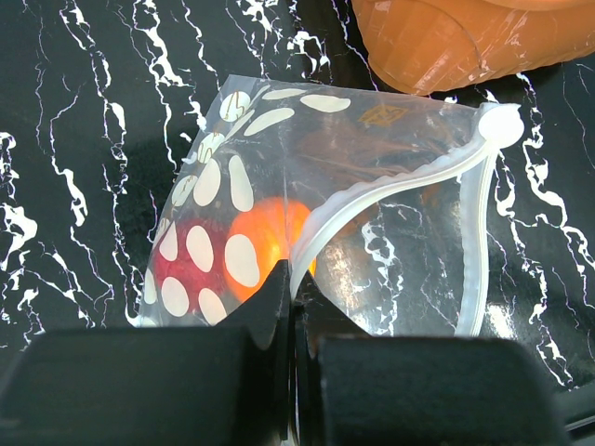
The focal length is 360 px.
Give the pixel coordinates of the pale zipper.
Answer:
[409,183]

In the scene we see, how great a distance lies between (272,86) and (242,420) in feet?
1.078

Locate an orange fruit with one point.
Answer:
[271,233]

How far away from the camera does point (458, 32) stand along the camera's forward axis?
220 mm

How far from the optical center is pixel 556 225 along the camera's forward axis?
1.109ft

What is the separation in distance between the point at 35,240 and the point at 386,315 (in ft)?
1.041

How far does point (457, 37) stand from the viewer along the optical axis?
0.737 ft

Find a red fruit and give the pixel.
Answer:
[181,273]

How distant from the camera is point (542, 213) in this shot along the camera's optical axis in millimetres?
338

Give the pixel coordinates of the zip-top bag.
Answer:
(280, 122)

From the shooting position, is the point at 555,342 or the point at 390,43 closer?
the point at 390,43

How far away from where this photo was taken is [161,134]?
1.072 feet

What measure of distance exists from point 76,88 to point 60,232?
13.1cm

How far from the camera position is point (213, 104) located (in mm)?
331

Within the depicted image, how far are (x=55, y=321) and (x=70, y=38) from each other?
0.841 ft

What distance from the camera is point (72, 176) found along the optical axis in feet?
1.052

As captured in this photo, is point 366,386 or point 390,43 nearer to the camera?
point 366,386

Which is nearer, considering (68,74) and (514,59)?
(514,59)

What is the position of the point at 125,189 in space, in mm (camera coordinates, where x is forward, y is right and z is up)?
(322, -154, 33)

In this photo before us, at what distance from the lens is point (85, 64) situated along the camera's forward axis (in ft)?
1.076

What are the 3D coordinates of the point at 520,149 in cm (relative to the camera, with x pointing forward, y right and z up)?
(34.1, 21.0, 7.4)
